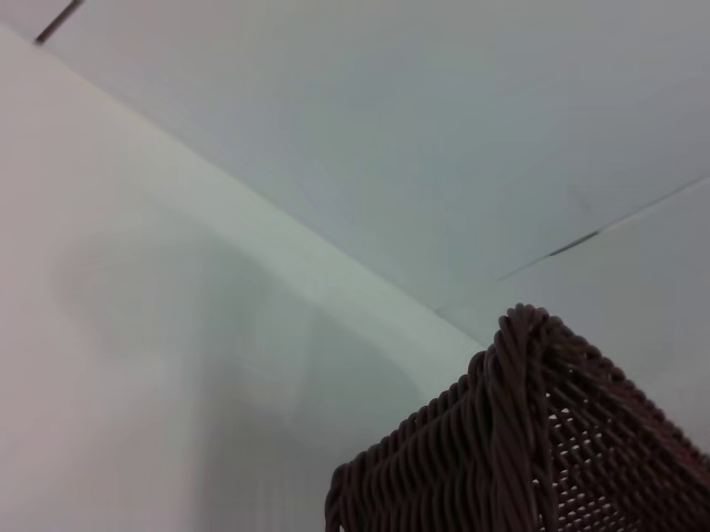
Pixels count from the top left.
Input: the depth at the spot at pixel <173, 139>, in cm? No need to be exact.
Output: ~40 cm
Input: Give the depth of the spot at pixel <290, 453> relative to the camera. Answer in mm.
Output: ~346 mm
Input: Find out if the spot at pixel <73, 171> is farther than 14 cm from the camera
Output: yep
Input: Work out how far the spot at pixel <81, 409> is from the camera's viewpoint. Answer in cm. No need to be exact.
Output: ~26 cm
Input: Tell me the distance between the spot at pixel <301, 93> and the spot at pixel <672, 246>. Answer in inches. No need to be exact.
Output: ~14 in
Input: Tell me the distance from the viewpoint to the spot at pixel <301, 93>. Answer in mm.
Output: ~389 mm
